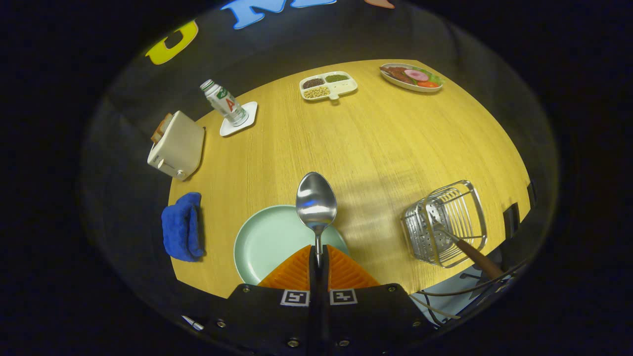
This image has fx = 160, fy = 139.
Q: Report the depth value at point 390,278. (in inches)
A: Maybe 6.9 in.
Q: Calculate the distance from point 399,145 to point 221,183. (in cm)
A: It's about 40.8 cm.
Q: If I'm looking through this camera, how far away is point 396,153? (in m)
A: Around 0.266 m.
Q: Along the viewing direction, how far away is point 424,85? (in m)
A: 0.294 m or so.
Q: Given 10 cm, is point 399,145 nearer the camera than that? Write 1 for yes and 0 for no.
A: 0
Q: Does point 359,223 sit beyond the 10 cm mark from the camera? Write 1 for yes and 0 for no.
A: 1
